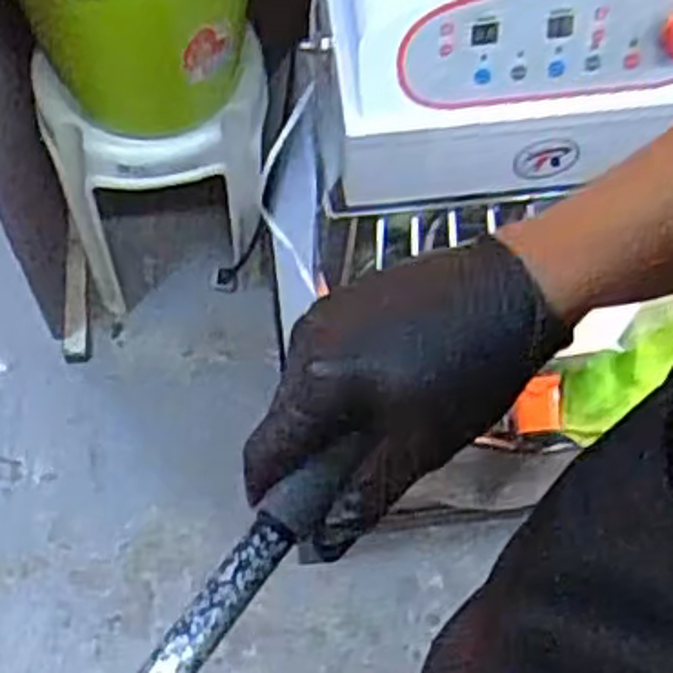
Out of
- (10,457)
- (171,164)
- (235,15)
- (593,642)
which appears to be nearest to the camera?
(593,642)

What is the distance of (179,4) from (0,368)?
2.501 ft

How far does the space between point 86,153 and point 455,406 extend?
107.1 cm

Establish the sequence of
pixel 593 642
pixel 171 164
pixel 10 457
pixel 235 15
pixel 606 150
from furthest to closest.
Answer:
pixel 10 457 > pixel 171 164 > pixel 235 15 > pixel 606 150 > pixel 593 642

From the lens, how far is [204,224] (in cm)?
170.9

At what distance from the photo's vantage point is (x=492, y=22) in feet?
2.898

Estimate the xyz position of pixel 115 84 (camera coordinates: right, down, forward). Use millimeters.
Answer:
(-281, -315, 1315)

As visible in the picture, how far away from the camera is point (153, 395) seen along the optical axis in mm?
1706

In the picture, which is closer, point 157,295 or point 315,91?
point 315,91

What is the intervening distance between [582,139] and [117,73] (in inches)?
23.89

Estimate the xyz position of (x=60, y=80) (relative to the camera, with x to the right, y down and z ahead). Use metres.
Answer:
(-0.345, -0.316, 1.297)

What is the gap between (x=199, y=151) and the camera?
141.9 cm

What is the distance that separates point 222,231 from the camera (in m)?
1.713

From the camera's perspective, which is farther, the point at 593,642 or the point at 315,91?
the point at 315,91

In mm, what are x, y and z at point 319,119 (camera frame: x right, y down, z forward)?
(-20, -221, 1081)

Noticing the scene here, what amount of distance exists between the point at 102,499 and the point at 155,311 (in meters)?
0.333

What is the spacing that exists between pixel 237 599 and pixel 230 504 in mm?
1262

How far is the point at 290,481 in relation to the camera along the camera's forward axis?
409mm

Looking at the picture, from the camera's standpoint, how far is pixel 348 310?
0.410 meters

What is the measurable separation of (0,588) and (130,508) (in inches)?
9.14

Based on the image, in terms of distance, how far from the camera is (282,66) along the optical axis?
4.355 ft

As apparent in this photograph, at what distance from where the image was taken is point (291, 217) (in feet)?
3.812
